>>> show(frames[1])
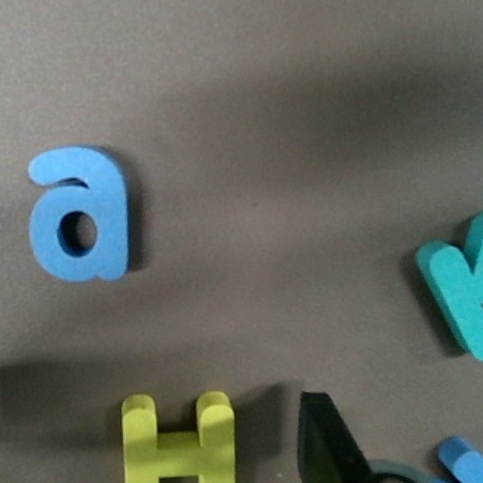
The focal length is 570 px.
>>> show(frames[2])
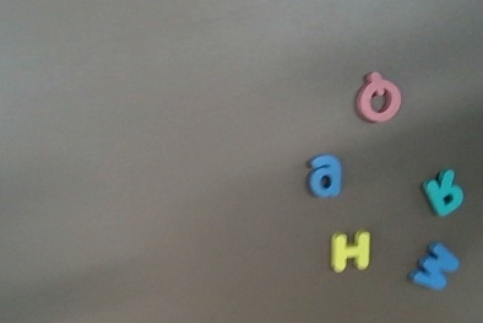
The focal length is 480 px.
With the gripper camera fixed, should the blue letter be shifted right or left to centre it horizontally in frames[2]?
Left.
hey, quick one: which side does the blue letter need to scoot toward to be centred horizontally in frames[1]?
Right.
